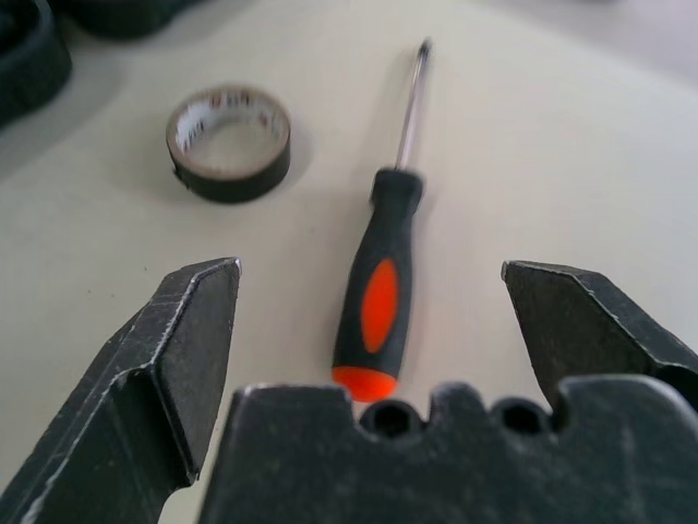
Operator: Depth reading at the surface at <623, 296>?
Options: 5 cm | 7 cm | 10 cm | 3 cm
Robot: 7 cm
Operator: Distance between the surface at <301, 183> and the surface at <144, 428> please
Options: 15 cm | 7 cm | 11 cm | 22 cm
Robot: 15 cm
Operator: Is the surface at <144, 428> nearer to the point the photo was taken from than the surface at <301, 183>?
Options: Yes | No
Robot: Yes
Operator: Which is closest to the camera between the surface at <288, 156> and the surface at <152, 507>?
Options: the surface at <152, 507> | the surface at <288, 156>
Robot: the surface at <152, 507>
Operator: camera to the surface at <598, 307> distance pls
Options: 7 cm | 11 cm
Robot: 7 cm
